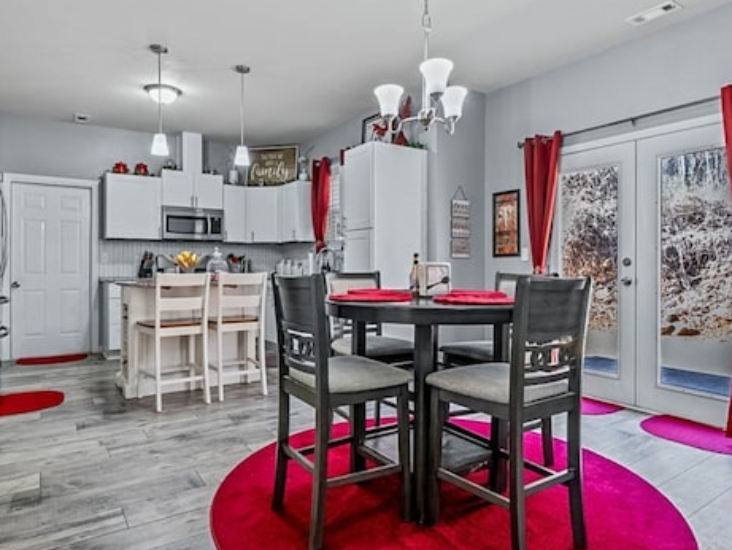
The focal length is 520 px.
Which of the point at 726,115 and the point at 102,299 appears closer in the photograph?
the point at 726,115

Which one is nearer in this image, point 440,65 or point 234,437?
point 440,65

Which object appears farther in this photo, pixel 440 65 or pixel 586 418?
pixel 586 418

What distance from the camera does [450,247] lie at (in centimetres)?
482

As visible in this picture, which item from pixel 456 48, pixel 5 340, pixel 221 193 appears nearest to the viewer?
pixel 456 48

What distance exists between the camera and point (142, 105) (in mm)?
5430

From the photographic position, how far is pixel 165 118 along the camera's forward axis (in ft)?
19.5

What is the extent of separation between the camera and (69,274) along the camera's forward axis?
19.8ft

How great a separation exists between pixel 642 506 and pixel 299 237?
4989 millimetres

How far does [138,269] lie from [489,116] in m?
4.54

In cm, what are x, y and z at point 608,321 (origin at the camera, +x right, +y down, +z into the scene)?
(189, 36, 405)

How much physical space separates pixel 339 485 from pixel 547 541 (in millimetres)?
825

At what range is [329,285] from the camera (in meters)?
3.20

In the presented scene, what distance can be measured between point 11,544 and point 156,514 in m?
0.50

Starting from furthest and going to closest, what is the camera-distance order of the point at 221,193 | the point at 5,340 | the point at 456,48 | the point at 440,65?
the point at 221,193, the point at 5,340, the point at 456,48, the point at 440,65

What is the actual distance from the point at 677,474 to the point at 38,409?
13.4 feet

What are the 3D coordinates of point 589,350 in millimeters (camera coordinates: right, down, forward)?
(1807, 605, 4207)

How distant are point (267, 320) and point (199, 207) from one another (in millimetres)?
1765

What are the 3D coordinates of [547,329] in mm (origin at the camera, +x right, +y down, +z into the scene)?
(622, 187, 1790)

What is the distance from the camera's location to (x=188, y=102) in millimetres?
5348

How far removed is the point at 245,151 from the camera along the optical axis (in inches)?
187

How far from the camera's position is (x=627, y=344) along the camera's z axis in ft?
12.8

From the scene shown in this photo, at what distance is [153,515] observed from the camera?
219 centimetres
